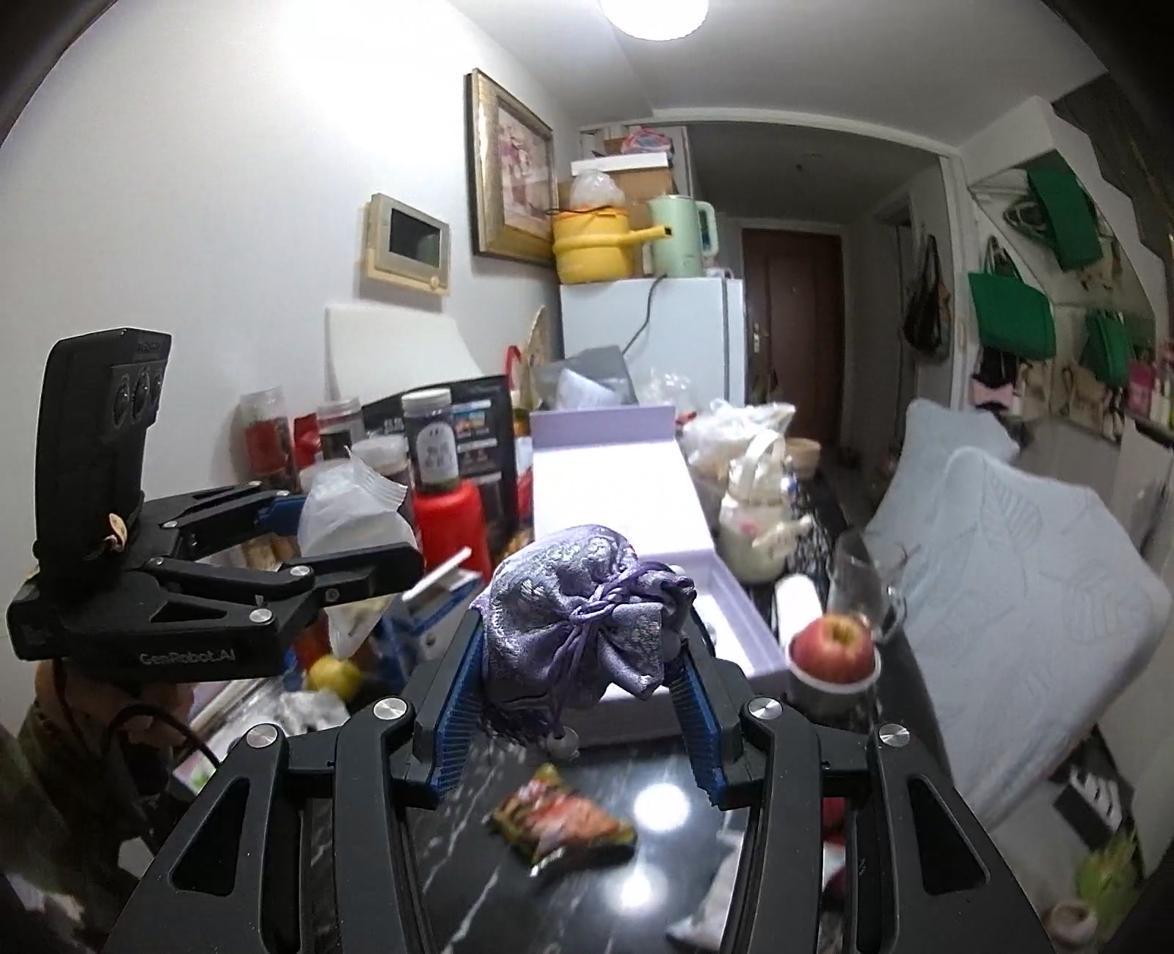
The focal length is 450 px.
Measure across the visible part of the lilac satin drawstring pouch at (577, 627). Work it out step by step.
Actual size ≈ 4.1 cm
Opposite edges: (540, 541), (605, 691)
Apparent size = √((605 − 540)² + (691 − 541)²) = 163 px
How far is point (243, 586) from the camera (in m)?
0.110
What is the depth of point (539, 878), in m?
0.231
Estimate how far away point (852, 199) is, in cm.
212.0
